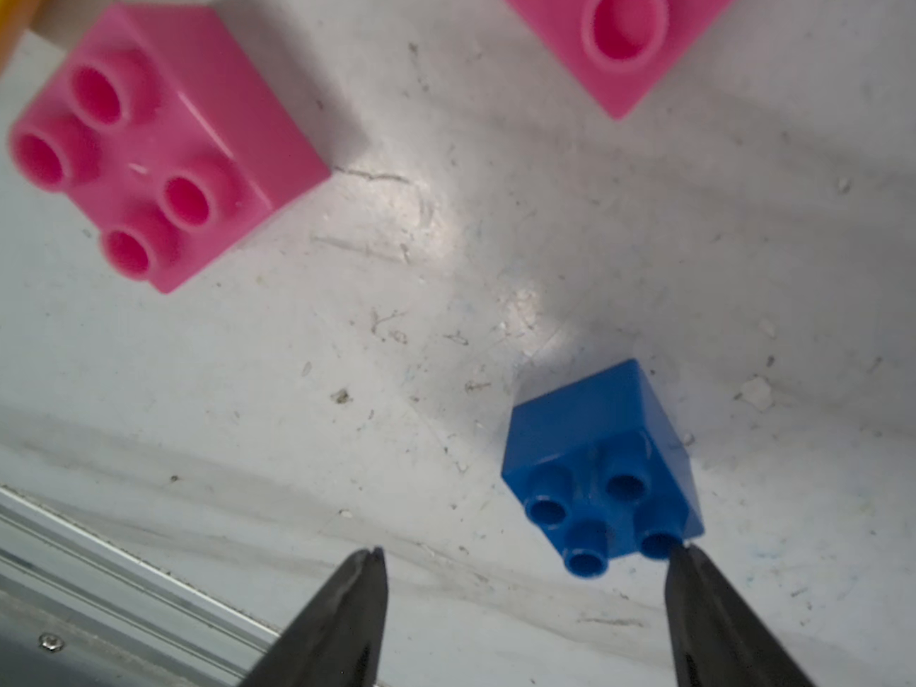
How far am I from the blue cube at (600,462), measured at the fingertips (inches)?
~1.1 inches
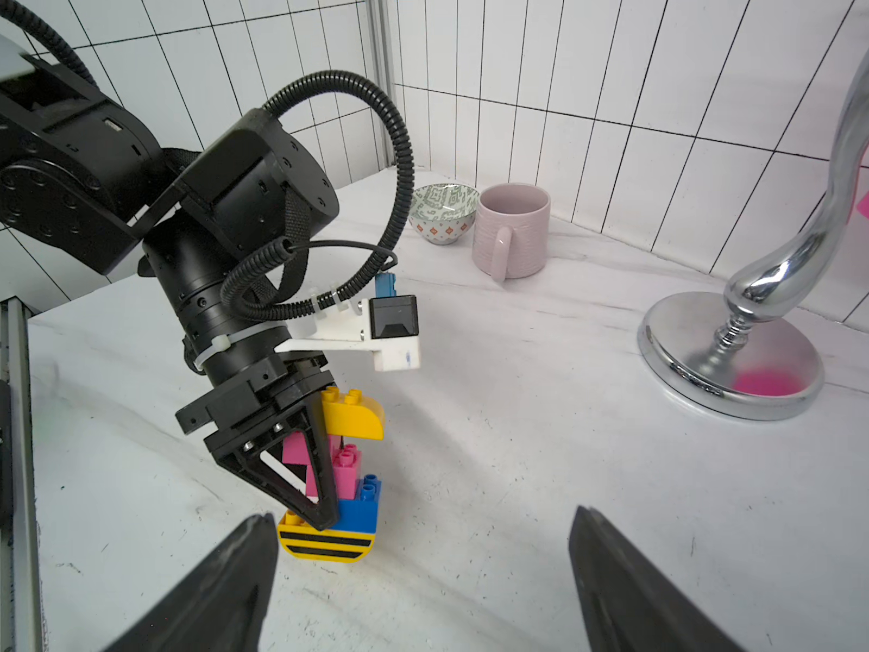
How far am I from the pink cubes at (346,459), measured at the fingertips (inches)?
~6.2 inches
